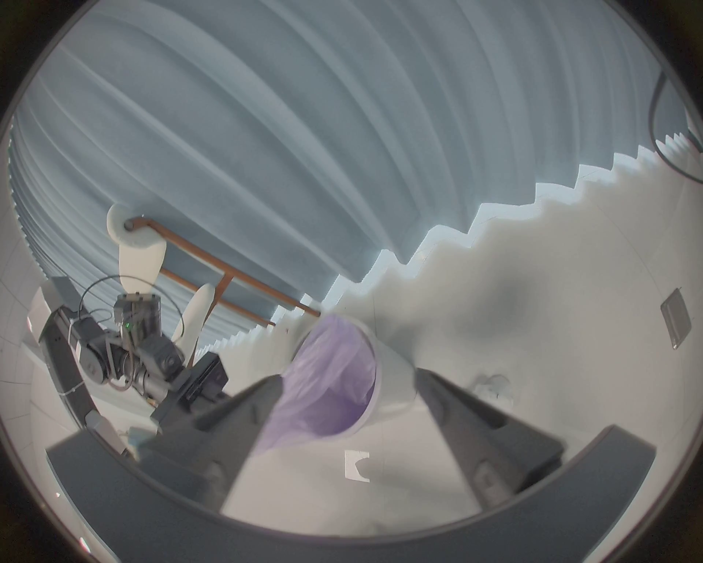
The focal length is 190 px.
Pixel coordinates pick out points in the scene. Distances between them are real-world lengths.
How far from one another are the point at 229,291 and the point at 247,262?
11.92 inches

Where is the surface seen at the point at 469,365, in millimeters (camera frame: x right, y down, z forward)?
(275, 191, 370)

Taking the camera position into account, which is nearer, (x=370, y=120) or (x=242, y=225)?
(x=370, y=120)

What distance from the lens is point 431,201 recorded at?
0.502 meters

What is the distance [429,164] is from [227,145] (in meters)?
0.470

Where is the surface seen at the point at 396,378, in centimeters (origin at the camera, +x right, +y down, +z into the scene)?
(8.2, 16.8, 30.8)

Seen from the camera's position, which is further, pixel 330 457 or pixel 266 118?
pixel 330 457

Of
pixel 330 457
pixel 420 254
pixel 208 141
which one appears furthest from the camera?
pixel 420 254

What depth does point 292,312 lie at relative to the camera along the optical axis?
0.929 metres

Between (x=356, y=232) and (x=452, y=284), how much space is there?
0.330 meters

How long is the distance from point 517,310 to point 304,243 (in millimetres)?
588

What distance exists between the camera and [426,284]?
1.818 ft

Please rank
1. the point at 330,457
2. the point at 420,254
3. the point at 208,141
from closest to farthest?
the point at 208,141, the point at 330,457, the point at 420,254

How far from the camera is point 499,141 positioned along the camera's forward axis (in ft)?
1.014

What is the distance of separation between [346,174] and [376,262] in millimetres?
390

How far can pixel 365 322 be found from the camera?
633mm

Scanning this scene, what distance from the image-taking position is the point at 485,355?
359mm

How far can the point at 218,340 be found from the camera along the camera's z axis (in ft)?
4.253

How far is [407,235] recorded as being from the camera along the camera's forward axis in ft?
1.814

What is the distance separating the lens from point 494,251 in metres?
0.458

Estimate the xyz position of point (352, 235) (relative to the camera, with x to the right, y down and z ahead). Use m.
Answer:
(0.007, -0.150, 0.591)

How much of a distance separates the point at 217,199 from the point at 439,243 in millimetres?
705

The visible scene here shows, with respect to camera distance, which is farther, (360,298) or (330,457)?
(360,298)
